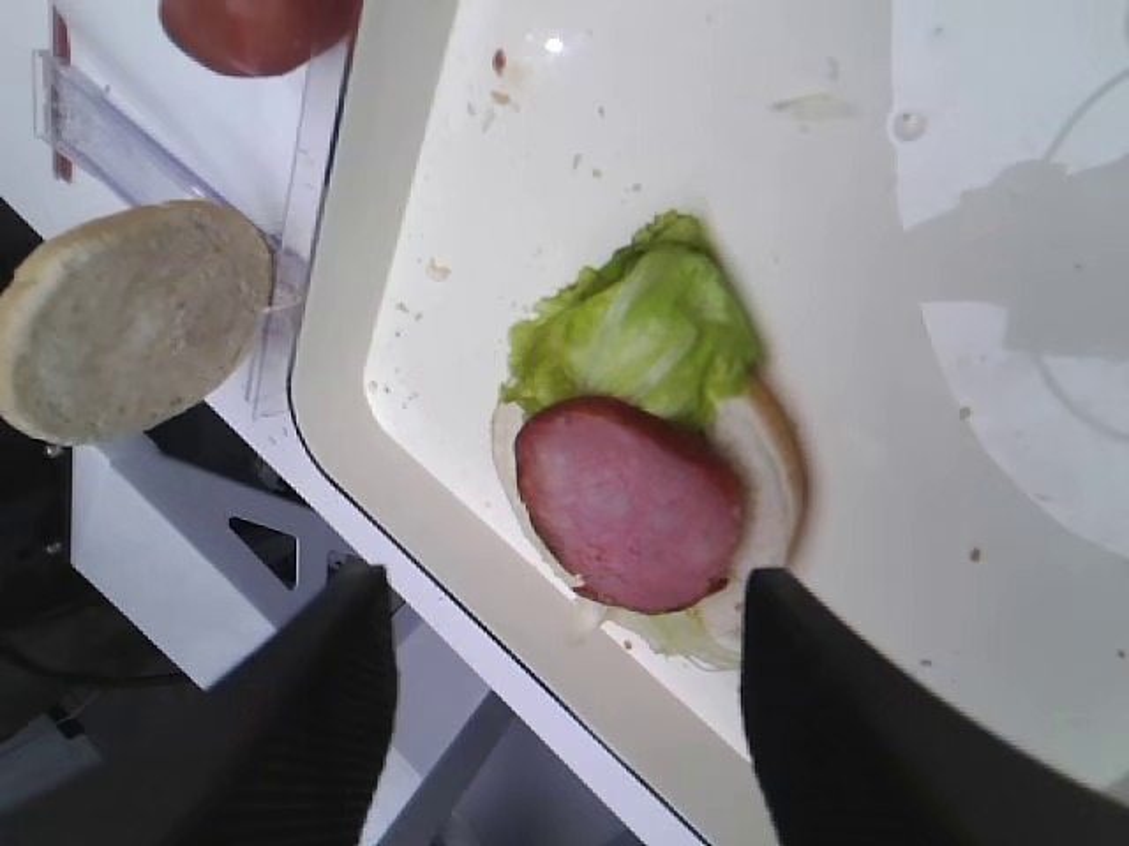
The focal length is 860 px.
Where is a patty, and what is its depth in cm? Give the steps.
Pixel: (637, 506)
Edges: (517, 460), (732, 554)
Size in the image = sqrt((732 - 517)^2 + (554 - 460)^2) = 235 px
Physical size ≈ 5.8 cm
Distance = focal length * physical size / size in the image = 860 * 5.8 / 235 = 21.2 cm
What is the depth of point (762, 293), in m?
0.20
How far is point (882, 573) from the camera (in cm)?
20.7
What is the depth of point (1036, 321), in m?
0.17
